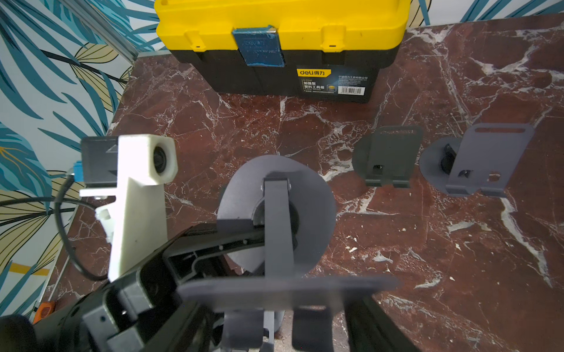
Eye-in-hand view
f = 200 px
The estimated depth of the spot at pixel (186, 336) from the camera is 0.07 meters.
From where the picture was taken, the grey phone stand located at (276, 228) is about 0.11 meters away.
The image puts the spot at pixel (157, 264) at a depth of 0.11 meters.
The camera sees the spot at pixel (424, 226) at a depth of 0.29 meters.
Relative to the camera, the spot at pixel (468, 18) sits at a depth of 0.37 meters.
